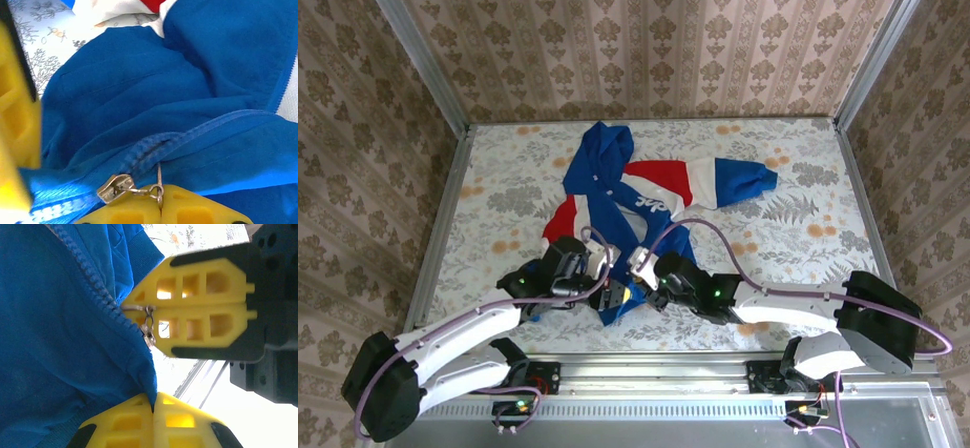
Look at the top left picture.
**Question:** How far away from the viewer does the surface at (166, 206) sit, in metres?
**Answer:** 0.072m, roughly.

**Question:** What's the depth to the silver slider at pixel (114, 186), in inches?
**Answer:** Close to 3.0in.

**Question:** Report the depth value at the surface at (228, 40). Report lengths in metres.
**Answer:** Roughly 0.188m from the viewpoint.

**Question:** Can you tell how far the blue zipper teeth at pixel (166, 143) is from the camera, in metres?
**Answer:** Estimated at 0.104m.

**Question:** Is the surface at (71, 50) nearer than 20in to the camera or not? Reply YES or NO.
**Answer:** YES.

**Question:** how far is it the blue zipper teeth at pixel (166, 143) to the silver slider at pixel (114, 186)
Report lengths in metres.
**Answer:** It comes to 0.035m.

